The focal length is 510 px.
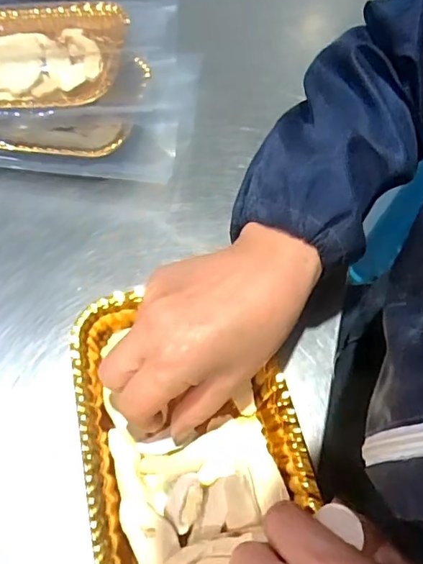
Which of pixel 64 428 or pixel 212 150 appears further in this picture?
pixel 212 150

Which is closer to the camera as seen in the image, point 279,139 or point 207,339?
point 207,339

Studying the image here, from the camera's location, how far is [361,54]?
310 mm

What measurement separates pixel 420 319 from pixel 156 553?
18.6cm

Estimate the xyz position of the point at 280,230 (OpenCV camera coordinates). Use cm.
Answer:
(4.0, -3.0, 28.4)

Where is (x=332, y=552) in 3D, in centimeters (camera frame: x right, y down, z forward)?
(5.2, 11.6, 22.1)

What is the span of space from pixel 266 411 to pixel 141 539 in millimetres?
99

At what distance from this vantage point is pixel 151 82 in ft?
1.395

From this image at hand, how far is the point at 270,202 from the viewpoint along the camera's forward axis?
288 millimetres

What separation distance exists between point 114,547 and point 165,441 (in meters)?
0.059

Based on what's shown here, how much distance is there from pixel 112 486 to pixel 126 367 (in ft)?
0.245

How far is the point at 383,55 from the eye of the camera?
0.302 m

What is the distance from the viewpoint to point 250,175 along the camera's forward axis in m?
0.326

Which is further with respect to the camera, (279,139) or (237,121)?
(237,121)

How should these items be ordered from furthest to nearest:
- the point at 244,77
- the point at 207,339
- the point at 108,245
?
the point at 244,77, the point at 108,245, the point at 207,339

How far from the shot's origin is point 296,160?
0.285 metres

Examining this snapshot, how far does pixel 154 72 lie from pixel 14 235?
17.9cm

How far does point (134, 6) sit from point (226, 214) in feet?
0.661

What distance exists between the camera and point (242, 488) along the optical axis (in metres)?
0.296

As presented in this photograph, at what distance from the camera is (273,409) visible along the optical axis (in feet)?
1.038

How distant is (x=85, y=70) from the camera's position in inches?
16.28

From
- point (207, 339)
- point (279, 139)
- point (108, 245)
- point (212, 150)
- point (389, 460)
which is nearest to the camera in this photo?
point (389, 460)

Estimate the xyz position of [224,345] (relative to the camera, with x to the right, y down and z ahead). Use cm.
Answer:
(0.7, 3.2, 25.9)
